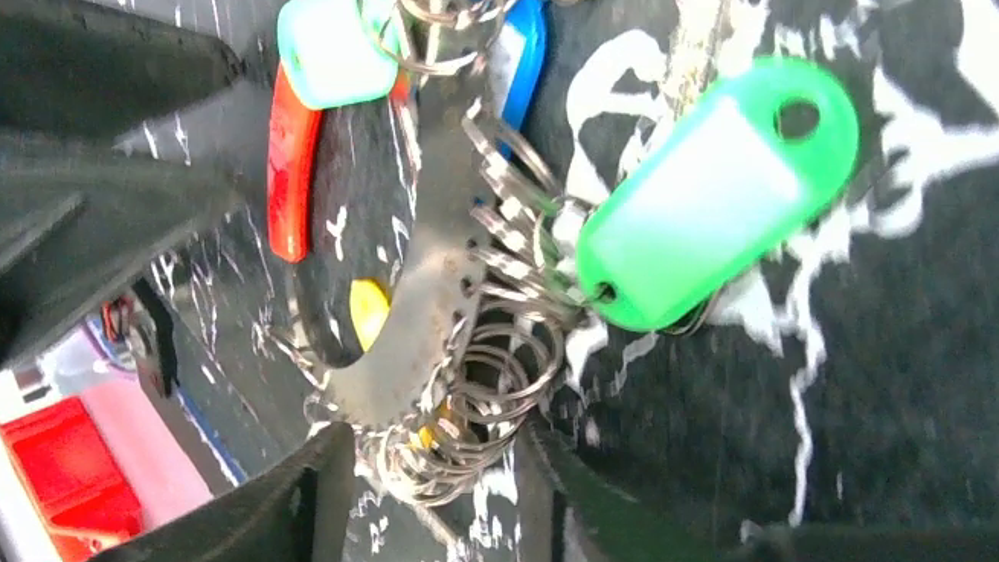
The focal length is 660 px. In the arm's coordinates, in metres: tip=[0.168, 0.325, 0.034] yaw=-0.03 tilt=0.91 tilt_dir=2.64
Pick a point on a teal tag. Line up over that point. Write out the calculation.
Teal tag: at (342, 74)
Spot straight below the gripper: (431, 434)
Error right in the picture ≈ -0.032 m
Error up in the picture ≈ 0.073 m
Picture right, in the arm's axes = (cos(yaw), sin(yaw)) = (cos(-0.03), sin(-0.03)) = (1.000, -0.030)
Picture up, in the arm's axes = (-sin(yaw), cos(yaw)) = (0.030, 1.000)
Move = error right × picture right + error up × picture up = -0.032 × (1.000, -0.030) + 0.073 × (0.030, 1.000) = (-0.030, 0.074) m
Target = tip + move = (0.168, 0.325) + (-0.030, 0.074) = (0.138, 0.399) m
Length of the move = √((-0.030)² + 0.074²) = 0.080 m
Lined up to begin with (within 0.02 m)? 0.080 ≥ 0.02, so no
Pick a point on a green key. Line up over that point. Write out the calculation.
Green key: at (746, 174)
Spot straight below the gripper: (431, 434)
Error right in the picture ≈ 0.055 m
Error up in the picture ≈ 0.067 m
Picture right, in the arm's axes = (cos(yaw), sin(yaw)) = (cos(-0.03), sin(-0.03)) = (1.000, -0.030)
Picture up, in the arm's axes = (-sin(yaw), cos(yaw)) = (0.030, 1.000)
Move = error right × picture right + error up × picture up = 0.055 × (1.000, -0.030) + 0.067 × (0.030, 1.000) = (0.057, 0.065) m
Target = tip + move = (0.168, 0.325) + (0.057, 0.065) = (0.225, 0.390) m
Length of the move = √(0.057² + 0.065²) = 0.086 m
Lined up to begin with (within 0.02 m)? 0.086 ≥ 0.02, so no
